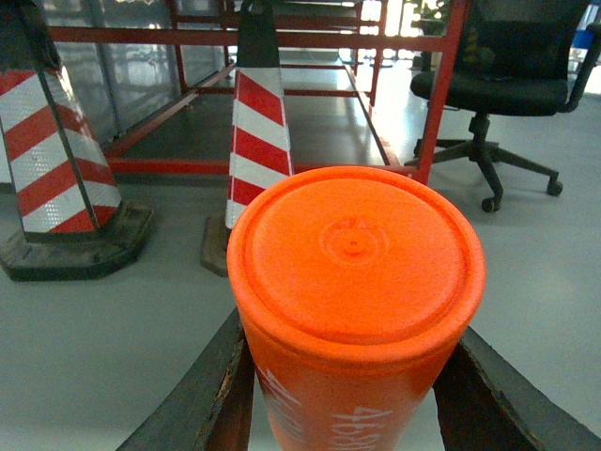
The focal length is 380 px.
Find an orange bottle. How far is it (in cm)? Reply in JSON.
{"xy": [358, 302], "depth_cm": 6.2}
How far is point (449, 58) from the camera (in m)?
1.138
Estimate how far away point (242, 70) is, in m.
0.910
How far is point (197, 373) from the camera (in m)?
0.070
